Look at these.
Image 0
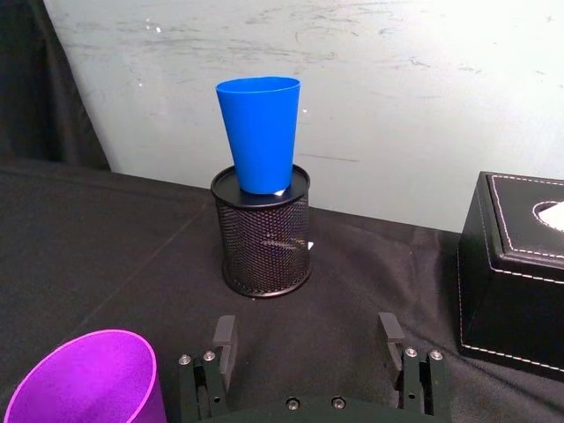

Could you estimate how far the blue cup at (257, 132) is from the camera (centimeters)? Roughly 24.7 centimetres
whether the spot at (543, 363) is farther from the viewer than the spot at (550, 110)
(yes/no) No
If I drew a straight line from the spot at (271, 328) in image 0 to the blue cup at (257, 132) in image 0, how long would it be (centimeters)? Roughly 15.6 centimetres
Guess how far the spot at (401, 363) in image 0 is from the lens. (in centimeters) Roughly 13.9 centimetres
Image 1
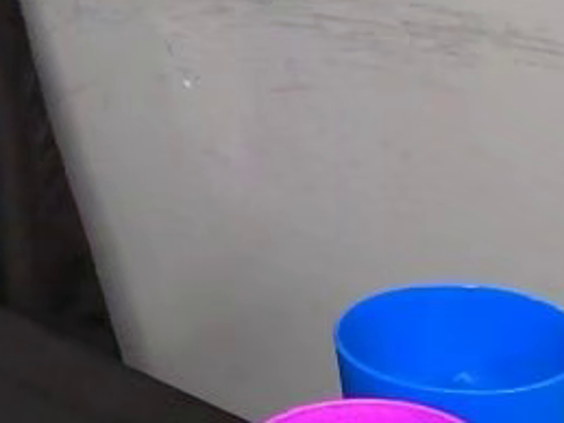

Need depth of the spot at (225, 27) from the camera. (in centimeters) Roughly 75.3 centimetres
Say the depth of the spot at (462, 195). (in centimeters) Roughly 65.3 centimetres
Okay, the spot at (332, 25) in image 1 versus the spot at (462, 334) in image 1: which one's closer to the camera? The spot at (462, 334) in image 1
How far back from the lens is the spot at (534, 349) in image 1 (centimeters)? Roughly 23.6 centimetres
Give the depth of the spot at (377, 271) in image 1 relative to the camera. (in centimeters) Roughly 74.7 centimetres
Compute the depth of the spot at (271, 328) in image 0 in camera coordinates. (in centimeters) Roughly 28.4 centimetres
